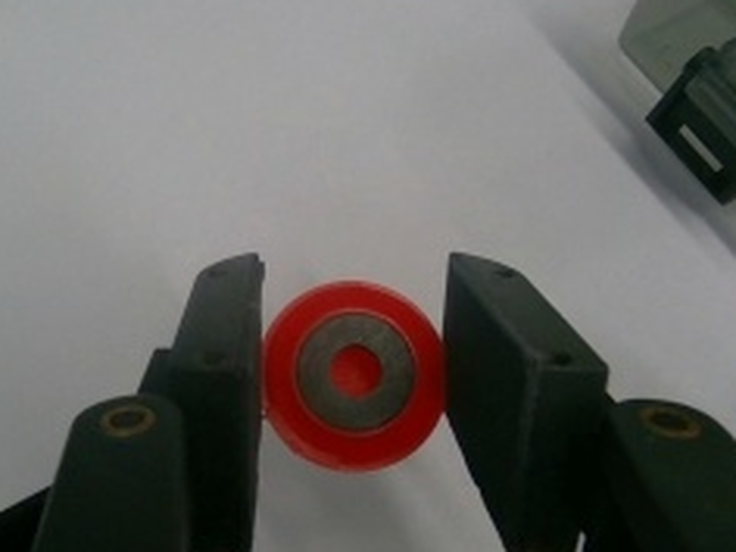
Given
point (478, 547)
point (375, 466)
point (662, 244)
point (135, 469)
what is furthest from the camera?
point (662, 244)

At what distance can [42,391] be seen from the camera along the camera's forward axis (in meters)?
0.143

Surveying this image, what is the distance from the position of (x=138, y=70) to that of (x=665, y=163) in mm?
134

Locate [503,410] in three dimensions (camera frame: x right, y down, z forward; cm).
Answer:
(1.5, 1.5, 7.8)

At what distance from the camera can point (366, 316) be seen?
0.089 meters

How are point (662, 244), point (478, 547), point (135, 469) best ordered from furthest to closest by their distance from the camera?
point (662, 244) > point (478, 547) > point (135, 469)

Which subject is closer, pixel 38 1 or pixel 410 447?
pixel 410 447

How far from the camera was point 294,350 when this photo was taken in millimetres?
89

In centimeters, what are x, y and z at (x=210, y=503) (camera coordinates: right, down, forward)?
(-1.7, 2.4, 7.1)

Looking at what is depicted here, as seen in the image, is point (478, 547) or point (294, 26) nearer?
point (478, 547)

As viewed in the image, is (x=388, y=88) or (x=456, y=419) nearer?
(x=456, y=419)

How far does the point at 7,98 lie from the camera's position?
170 millimetres

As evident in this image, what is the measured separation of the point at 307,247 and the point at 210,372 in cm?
8.9

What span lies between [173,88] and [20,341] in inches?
2.93

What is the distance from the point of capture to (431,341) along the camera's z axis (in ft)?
0.296

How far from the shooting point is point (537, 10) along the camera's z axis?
0.185 metres

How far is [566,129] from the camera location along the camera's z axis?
0.172 meters

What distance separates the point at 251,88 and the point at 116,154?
0.038 metres

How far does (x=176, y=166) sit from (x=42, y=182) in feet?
0.111

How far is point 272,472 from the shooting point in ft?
0.457

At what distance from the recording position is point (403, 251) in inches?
6.24

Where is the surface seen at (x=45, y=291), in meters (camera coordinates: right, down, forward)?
(-0.075, 0.004, 0.151)

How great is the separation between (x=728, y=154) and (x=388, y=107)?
0.075m
